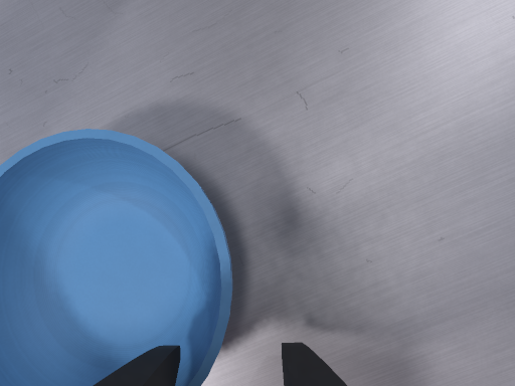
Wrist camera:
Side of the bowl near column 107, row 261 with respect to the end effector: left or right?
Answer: left
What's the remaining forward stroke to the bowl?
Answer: 24mm
